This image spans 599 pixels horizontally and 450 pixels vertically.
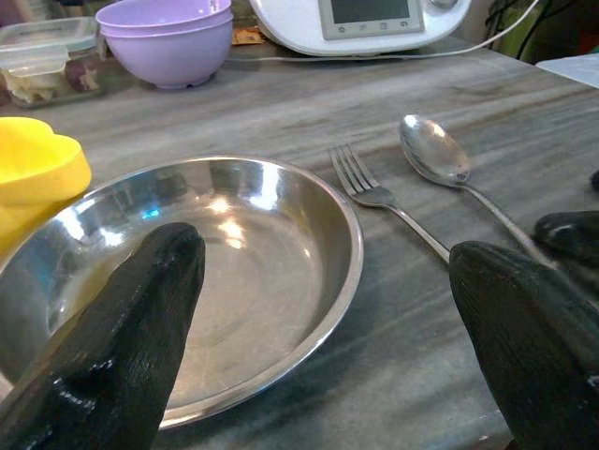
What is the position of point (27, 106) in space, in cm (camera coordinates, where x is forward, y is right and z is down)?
(39.8, -28.9, -12.4)

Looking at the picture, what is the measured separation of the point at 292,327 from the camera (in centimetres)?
16.7

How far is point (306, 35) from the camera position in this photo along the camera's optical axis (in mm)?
433

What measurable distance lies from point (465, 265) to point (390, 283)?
10.1 cm

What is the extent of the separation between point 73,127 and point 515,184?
383mm

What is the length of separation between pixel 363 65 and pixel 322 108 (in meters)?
0.134

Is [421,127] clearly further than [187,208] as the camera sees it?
Yes

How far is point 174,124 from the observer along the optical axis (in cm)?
35.7

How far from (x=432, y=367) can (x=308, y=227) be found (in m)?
0.090

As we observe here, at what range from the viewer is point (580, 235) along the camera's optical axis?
0.194 meters

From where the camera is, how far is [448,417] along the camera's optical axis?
0.457 feet

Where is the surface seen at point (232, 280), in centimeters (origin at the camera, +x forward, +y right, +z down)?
(19.3, -3.5, 2.9)

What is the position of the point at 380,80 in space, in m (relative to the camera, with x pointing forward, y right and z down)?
(0.420, 0.086, -0.159)

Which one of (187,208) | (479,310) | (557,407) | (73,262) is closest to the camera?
(557,407)

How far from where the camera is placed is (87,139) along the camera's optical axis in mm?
340

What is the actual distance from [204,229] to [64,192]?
72 mm

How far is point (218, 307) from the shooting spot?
18.1cm

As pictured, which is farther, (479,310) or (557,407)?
(479,310)

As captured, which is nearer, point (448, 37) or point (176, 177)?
point (176, 177)

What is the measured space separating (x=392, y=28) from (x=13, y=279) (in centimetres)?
44.0

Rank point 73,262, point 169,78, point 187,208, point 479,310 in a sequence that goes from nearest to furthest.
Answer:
point 479,310 < point 73,262 < point 187,208 < point 169,78

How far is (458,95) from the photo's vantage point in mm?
377

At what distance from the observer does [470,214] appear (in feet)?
0.756
